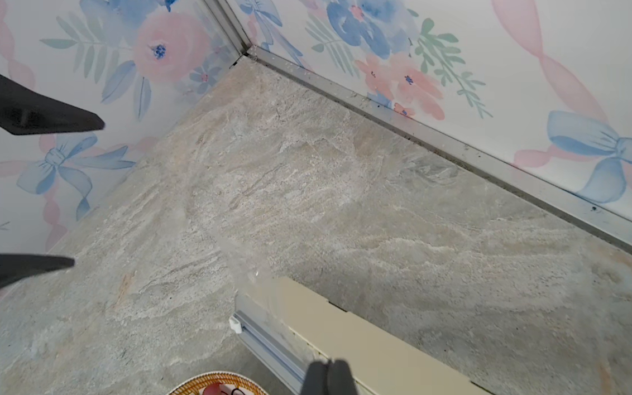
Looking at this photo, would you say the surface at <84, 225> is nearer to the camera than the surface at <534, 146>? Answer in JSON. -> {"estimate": false}
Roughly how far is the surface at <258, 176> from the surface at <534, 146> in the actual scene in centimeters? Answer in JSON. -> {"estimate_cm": 37.0}
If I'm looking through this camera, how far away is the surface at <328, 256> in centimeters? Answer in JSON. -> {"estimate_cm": 46.1}
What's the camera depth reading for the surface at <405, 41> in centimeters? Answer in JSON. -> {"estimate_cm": 41.6}
